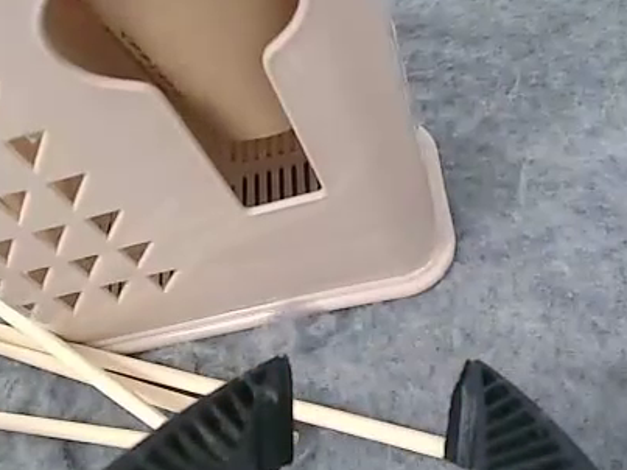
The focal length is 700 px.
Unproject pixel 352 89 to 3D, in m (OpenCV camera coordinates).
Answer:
(0.009, -0.033, 0.157)

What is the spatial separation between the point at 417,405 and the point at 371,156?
72mm

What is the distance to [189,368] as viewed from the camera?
22.4cm

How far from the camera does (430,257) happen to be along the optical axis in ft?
0.708

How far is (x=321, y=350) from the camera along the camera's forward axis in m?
0.213

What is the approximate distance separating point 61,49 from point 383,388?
0.122 m

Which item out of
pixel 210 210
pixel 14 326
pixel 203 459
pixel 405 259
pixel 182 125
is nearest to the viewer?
pixel 203 459

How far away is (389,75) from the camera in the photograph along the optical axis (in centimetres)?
16.1

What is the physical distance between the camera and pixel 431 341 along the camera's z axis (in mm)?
203

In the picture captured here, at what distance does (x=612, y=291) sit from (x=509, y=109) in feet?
0.248

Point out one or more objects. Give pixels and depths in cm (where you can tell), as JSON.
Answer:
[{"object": "chopstick", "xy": [360, 424], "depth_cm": 19.6}, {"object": "basket", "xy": [143, 56]}]

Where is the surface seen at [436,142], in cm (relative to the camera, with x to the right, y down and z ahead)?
(4.2, -3.2, 24.1)

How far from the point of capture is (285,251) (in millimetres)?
208

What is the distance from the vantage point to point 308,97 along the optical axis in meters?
0.157

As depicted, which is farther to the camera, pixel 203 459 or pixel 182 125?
pixel 182 125

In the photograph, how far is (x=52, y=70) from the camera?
0.143 metres

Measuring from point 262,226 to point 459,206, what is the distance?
0.068m

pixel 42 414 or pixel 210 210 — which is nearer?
pixel 210 210
